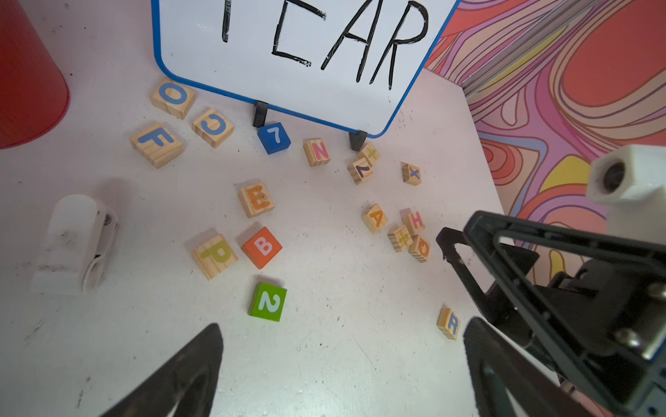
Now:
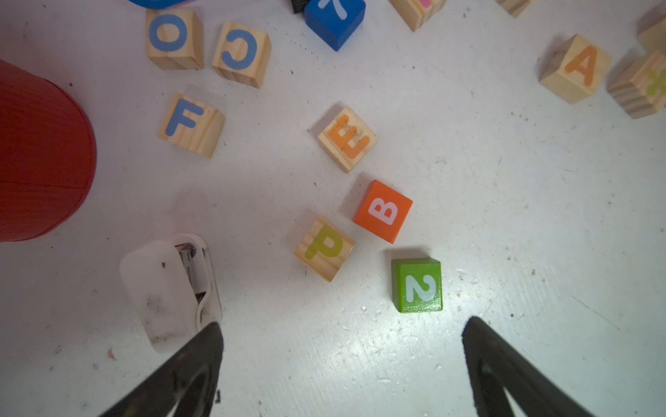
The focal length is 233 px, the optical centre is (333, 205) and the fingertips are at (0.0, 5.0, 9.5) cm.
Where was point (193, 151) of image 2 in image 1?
[150, 159]
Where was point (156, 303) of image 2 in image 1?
[71, 237]
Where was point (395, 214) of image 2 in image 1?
[270, 251]
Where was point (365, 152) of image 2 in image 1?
[265, 210]
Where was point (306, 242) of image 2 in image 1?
[205, 246]
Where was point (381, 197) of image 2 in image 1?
[264, 237]
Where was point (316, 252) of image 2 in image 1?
[209, 255]
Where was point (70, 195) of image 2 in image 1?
[14, 135]
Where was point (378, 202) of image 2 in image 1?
[262, 240]
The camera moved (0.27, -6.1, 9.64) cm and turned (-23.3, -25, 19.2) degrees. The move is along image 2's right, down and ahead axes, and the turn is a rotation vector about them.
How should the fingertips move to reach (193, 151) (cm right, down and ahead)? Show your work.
Same point in image 1: (150, 159)
Lens distortion: small
Corrected for the turn = (150, 159) rotated by (23.3, 25, -19.2) degrees = (249, 115)
Disparity in x = 249 − 193 = 56 px
Pixels from centre = 249 − 333 = -84 px
Depth = (focal length × move right − pixels from centre × move ahead) / disparity = (233 × 0.27 − (-84) × 9.64) / 56 = (62.91 − (-809.76)) / 56 = 872.67 / 56 = 15.6 cm
Right of the camera ≈ -9.4 cm
Down from the camera ≈ -3.4 cm
Offset = (right, down, depth) − fingertips = (-9.4, -3.4, 15.6) − (0.0, 5.0, 9.5) = (-9.4, -8.4, 6.1) cm
Between the fingers? no
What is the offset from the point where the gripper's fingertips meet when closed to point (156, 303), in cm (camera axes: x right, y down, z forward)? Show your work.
Same point in image 1: (71, 237)
Lens distortion: small
Corrected for the turn = (71, 237) rotated by (23.3, 25, -19.2) degrees = (238, 193)
Disparity in y = 193 − 303 = -110 px
Pixels from centre = 193 − 205 = -12 px
Depth = (focal length × move down − pixels from centre × move ahead) / disparity = (233 × (-6.1) − (-12) × 9.64) / (-110) = (-1421.3 − (-115.68)) / (-110) = -1305.62 / (-110) = 11.9 cm
Right of the camera ≈ -9.1 cm
Down from the camera ≈ 4.7 cm
Offset = (right, down, depth) − fingertips = (-9.1, 4.7, 11.9) − (0.0, 5.0, 9.5) = (-9.1, -0.3, 2.4) cm
Between the fingers? no
